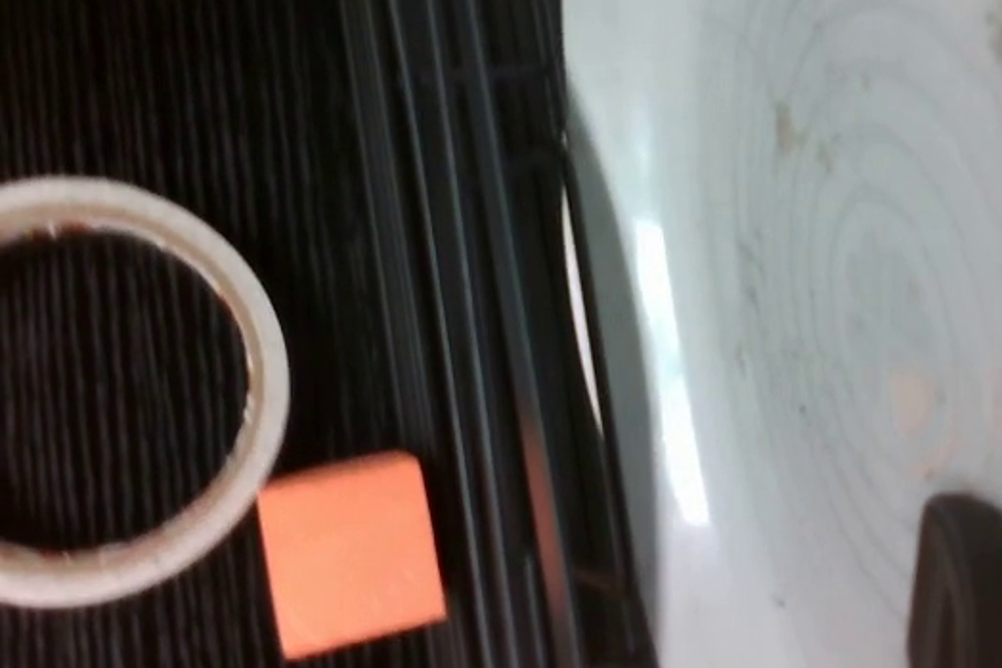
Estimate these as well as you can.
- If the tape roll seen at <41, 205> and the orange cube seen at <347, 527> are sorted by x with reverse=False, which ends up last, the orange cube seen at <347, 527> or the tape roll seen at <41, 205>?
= the orange cube
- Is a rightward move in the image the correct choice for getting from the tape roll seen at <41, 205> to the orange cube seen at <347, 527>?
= yes
